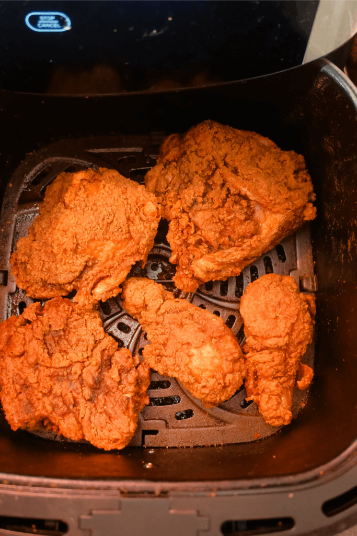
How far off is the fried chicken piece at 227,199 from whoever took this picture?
35.2 centimetres
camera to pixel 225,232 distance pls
35.4 centimetres
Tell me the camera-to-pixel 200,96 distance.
35.8 centimetres
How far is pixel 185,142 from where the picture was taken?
35.9 centimetres
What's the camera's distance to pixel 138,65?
30.7 centimetres
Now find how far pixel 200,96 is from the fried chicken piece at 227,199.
7.8 centimetres
